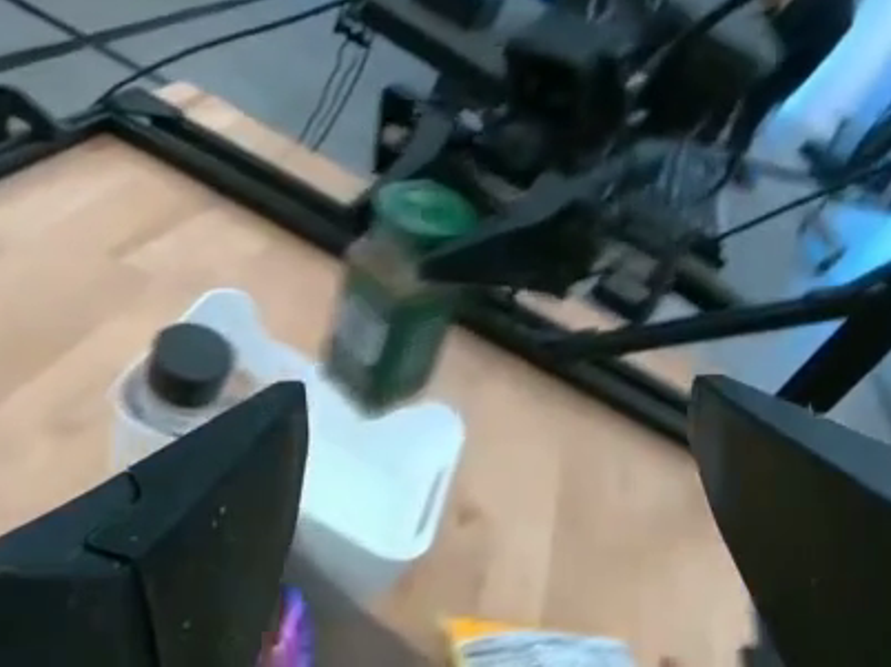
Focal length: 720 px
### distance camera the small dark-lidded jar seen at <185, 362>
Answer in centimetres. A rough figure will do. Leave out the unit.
38

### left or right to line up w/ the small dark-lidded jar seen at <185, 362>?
left

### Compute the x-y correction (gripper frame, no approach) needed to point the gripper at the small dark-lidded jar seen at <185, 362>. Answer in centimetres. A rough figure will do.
14 left, 12 down

